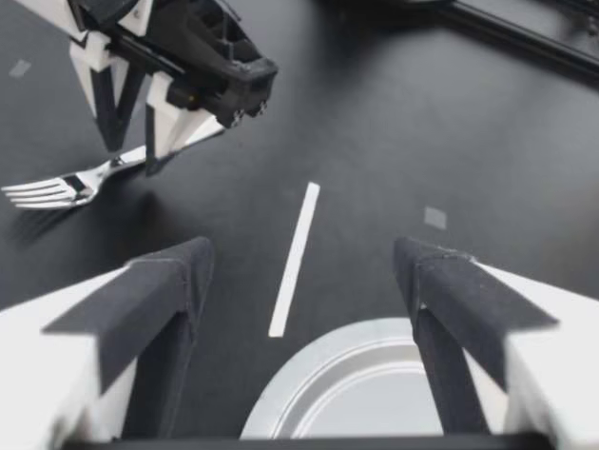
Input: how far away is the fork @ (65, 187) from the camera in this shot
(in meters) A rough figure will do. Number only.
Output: 0.41
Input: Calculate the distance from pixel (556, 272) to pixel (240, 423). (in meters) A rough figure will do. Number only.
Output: 0.30
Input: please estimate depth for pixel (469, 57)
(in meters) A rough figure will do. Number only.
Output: 0.67
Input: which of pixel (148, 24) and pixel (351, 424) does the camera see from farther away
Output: pixel (351, 424)
